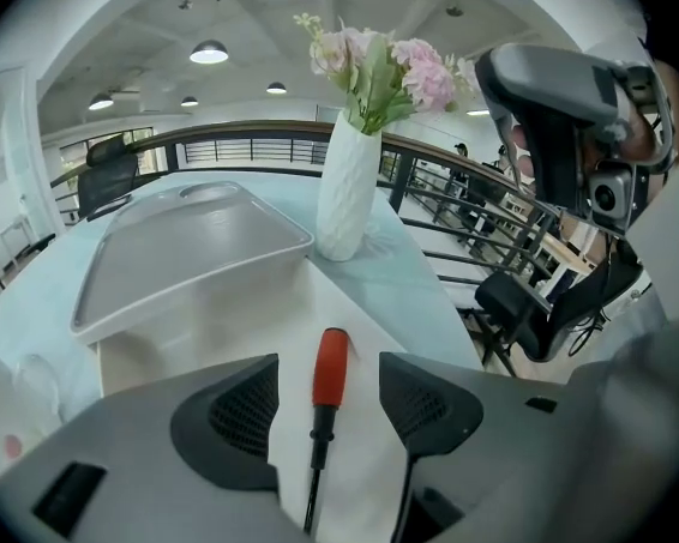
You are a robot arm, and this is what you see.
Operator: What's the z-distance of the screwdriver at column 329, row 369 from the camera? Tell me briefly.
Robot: The screwdriver at column 329, row 369 sits about 121 mm away.
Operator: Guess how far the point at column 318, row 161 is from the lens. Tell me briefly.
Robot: The point at column 318, row 161 sits about 4949 mm away.
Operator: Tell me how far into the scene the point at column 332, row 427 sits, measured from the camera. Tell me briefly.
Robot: That's 98 mm.
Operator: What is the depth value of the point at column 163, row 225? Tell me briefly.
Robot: Somewhere near 136 mm.
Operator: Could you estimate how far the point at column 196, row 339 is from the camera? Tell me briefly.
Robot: Maybe 123 mm.
